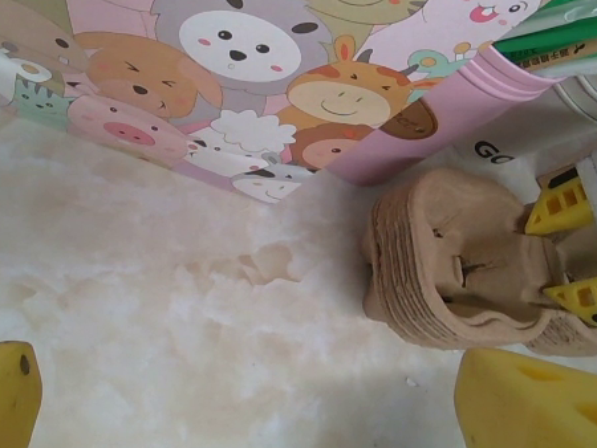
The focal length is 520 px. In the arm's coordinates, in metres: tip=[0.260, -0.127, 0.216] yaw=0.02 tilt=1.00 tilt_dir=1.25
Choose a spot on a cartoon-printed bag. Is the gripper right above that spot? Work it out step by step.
Cartoon-printed bag: pixel (222, 20)
Spot straight below the gripper: (60, 410)
Offset right in the picture: about 0.016 m
Offset up in the picture: about 0.132 m
Picture right, in the arm's axes = (cos(yaw), sin(yaw)) = (cos(0.02), sin(0.02)) = (1.000, 0.020)
Picture up, in the arm's axes = (-sin(yaw), cos(yaw)) = (-0.020, 1.000)
Move = offset right * picture right + offset up * picture up = 0.016 * (1.000, 0.020) + 0.132 * (-0.020, 1.000) = (0.013, 0.132) m
New position = tip + move = (0.260, -0.127) + (0.013, 0.132) = (0.273, 0.005) m
Length of the move = sqrt(0.013^2 + 0.132^2) = 0.133 m
Lined up (within 0.02 m)? 0.133 >= 0.02, so no
